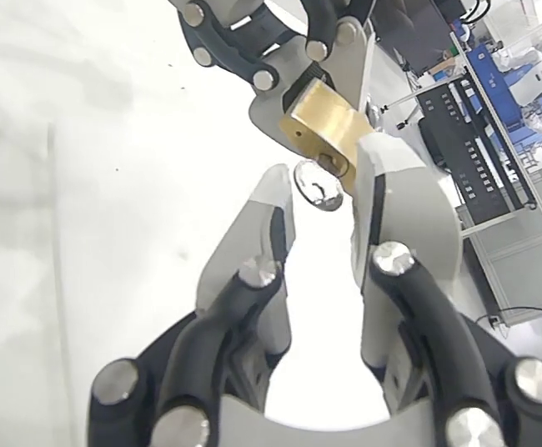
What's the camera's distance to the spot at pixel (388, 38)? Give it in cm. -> 401.5 centimeters
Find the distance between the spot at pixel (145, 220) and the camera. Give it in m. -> 0.266 meters
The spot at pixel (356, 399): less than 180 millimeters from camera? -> no
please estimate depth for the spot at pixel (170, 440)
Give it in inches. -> 2.6 inches
